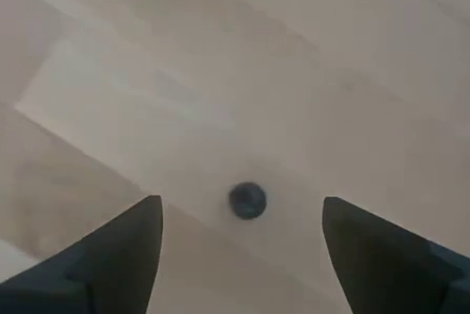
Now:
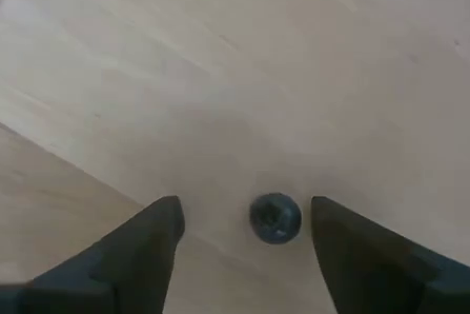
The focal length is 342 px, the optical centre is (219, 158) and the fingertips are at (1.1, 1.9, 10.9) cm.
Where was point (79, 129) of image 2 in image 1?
[109, 138]
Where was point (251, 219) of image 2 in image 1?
[229, 201]
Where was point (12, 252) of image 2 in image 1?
[51, 228]
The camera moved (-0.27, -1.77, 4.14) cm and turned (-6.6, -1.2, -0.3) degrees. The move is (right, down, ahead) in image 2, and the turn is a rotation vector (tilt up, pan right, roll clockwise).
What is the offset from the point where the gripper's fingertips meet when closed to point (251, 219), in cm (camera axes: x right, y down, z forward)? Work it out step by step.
Same point in image 1: (229, 201)
Lens distortion: small
Corrected for the turn = (229, 201) rotated by (6.6, 1.2, 0.3) degrees = (236, 161)
Shift in y = 161 − 219 = -58 px
Pixels from centre = 161 − 158 = 3 px
Depth = (focal length × move down − pixels from centre × move ahead) / shift = (342 × (-1.77) − 3 × 4.14) / (-58) = (-605.34 − 12.42) / (-58) = -617.76 / (-58) = 10.7 cm
Right of the camera = (x − centre x) × depth / focal length = (251 − 219) × 10.7 / 342 = 1.0 cm
Down from the camera = (y − centre y) × depth / focal length = (219 − 158) × 10.7 / 342 = 1.9 cm
From the fingertips = (right, down, depth) − fingertips = (1.0, 1.9, 10.7) − (1.1, 1.9, 10.9) = (-0.1, 0.0, -0.2) cm
Would closing now pinch that exact spot? yes
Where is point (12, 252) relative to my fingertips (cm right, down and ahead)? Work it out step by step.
Same point in image 1: (51, 228)
Lens distortion: small
Corrected for the turn = (51, 228) rotated by (6.6, 1.2, 0.3) degrees = (62, 186)
Shift in y = 186 − 252 = -66 px
Pixels from centre = 186 − 158 = 28 px
Depth = (focal length × move down − pixels from centre × move ahead) / shift = (342 × (-1.77) − 28 × 4.14) / (-66) = (-605.34 − 115.92) / (-66) = -721.26 / (-66) = 10.9 cm
Right of the camera = (x − centre x) × depth / focal length = (12 − 219) × 10.9 / 342 = -6.6 cm
Down from the camera = (y − centre y) × depth / focal length = (252 − 158) × 10.9 / 342 = 3.0 cm
From the fingertips = (right, down, depth) − fingertips = (-6.6, 3.0, 10.9) − (1.1, 1.9, 10.9) = (-7.7, 1.1, 0.0) cm
Would closing now pinch that exact spot? no
